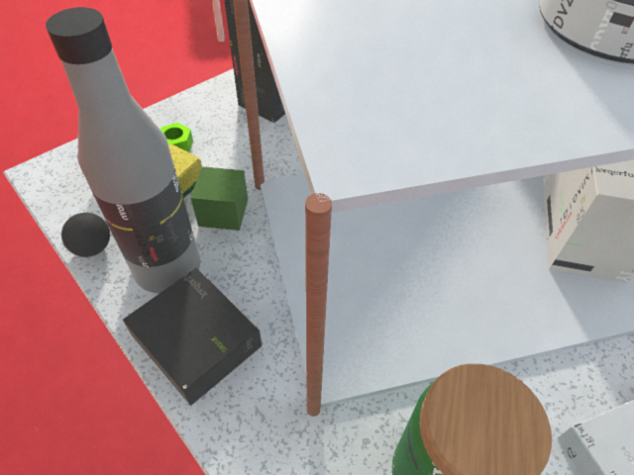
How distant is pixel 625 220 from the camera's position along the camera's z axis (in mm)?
391

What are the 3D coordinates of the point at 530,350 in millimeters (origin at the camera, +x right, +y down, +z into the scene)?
(169, 90, 406)

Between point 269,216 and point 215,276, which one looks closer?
point 215,276

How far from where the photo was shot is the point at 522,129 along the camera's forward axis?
9.06 inches

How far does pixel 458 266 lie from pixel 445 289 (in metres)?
0.028

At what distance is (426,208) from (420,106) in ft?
0.874

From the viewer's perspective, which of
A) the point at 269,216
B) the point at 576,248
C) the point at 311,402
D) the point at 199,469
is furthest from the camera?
the point at 199,469

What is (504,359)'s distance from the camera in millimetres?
401

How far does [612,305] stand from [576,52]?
0.828 ft

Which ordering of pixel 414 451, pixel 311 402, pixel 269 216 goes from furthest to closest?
pixel 269 216
pixel 311 402
pixel 414 451

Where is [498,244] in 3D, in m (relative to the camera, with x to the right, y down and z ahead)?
(0.167, 0.007, 0.471)

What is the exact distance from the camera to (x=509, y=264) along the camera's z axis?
0.457 metres

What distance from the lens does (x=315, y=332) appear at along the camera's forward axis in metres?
0.276

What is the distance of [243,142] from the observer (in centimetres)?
56.3

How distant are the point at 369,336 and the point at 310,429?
0.281ft

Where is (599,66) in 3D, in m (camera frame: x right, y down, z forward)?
(0.144, -0.087, 0.261)

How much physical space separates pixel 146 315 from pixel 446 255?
10.25 inches

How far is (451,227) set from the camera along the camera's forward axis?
483mm

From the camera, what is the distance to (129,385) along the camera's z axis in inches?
46.47

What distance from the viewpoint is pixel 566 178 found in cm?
45.2

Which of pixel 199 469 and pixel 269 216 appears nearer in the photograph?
pixel 269 216

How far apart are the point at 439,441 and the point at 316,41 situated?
0.216 m

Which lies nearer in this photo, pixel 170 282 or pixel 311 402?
pixel 311 402
